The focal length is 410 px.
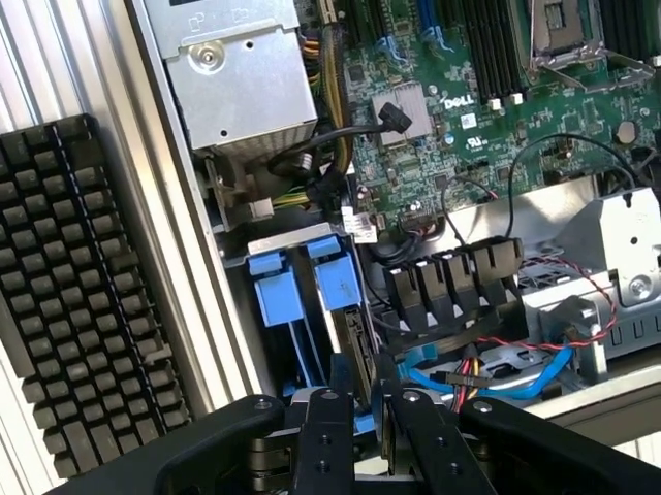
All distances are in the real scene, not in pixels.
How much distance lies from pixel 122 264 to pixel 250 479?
28.4 centimetres

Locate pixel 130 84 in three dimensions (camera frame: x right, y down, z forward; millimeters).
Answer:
(-168, -142, 340)

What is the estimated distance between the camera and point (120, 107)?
1.119 ft

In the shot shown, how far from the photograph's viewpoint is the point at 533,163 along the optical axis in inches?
14.63

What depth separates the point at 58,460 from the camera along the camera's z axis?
0.344 metres

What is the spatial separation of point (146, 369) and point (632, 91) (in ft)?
1.660

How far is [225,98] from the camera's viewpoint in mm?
193

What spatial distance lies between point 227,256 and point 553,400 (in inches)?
8.01

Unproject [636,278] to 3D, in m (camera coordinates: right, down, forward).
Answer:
(0.235, 0.021, 0.307)

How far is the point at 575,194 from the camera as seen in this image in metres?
0.394

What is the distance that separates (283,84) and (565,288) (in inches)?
9.82

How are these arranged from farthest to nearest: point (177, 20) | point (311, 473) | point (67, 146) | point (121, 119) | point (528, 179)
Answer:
point (528, 179), point (121, 119), point (67, 146), point (177, 20), point (311, 473)

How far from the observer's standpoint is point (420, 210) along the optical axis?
1.196ft

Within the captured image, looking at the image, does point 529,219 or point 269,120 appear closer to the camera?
point 269,120

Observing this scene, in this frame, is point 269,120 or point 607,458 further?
point 269,120

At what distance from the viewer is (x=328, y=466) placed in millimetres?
76

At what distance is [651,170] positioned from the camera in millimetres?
364
